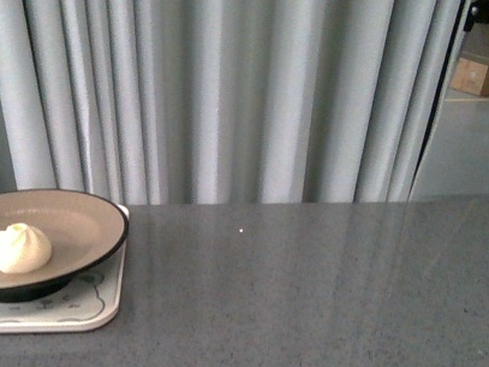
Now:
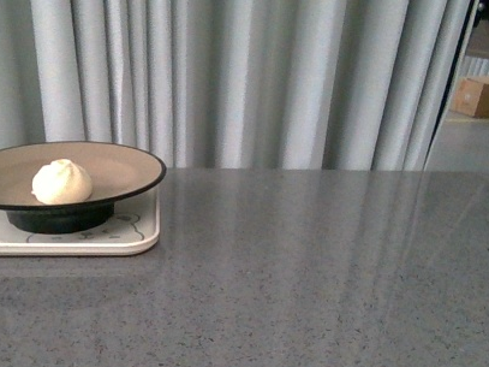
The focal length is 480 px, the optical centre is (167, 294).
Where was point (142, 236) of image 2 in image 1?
[102, 305]
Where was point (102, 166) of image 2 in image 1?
[65, 220]
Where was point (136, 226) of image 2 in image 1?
[98, 290]
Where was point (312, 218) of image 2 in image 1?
[285, 271]
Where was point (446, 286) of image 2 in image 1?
[415, 366]
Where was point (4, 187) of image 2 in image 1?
out of view
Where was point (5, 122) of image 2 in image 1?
out of view
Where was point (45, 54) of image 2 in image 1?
[7, 97]
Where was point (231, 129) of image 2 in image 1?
[206, 164]
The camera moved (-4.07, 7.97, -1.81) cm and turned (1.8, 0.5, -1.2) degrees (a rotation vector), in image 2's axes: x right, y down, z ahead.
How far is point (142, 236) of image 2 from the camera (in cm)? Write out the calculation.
Match in image 1: (102, 305)
Lens distortion: small
With the camera's turn undone = (102, 305) rotated by (-1.8, -0.5, 1.2) degrees = (97, 319)
Disparity in y = 319 − 236 = 83 px
Pixels from centre = 319 − 294 = 25 px
Depth = (focal length × move down − pixels from centre × move ahead) / disparity = (480 × 7.97 − 25 × (-1.81)) / 83 = (3825.6 − (-45.25)) / 83 = 3870.85 / 83 = 46.6 cm
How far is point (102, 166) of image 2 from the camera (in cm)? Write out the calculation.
Match in image 1: (65, 220)
Lens distortion: small
With the camera's turn undone = (65, 220) rotated by (-1.8, -0.5, 1.2) degrees = (62, 233)
Disparity in y = 233 − 166 = 67 px
Pixels from centre = 233 − 294 = -61 px
Depth = (focal length × move down − pixels from centre × move ahead) / disparity = (480 × 7.97 − (-61) × (-1.81)) / 67 = (3825.6 − 110.41) / 67 = 3715.19 / 67 = 55.5 cm
